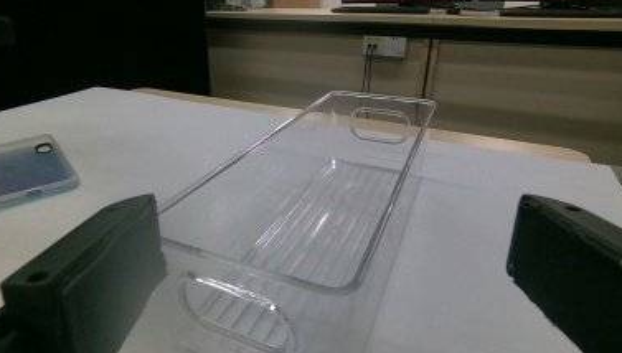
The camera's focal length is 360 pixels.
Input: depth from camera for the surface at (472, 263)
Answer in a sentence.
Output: The range from the camera to the surface at (472, 263) is 240 mm.
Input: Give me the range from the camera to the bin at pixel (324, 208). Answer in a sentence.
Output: From the look of it, the bin at pixel (324, 208) is 299 mm from the camera.
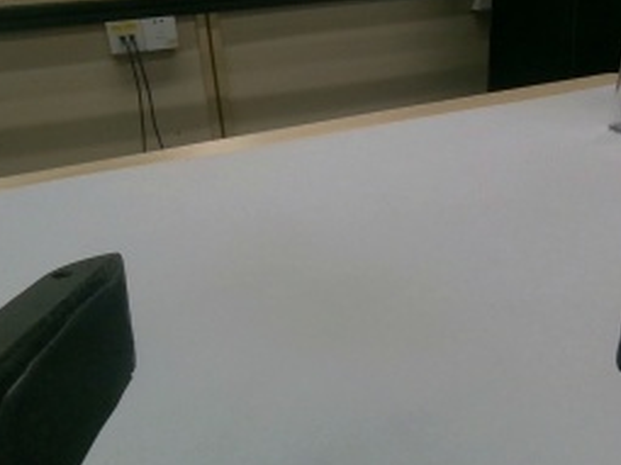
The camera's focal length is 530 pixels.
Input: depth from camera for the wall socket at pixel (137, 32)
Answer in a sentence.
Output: The range from the camera to the wall socket at pixel (137, 32) is 1357 mm.
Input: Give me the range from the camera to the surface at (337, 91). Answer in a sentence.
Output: From the look of it, the surface at (337, 91) is 1706 mm from the camera.
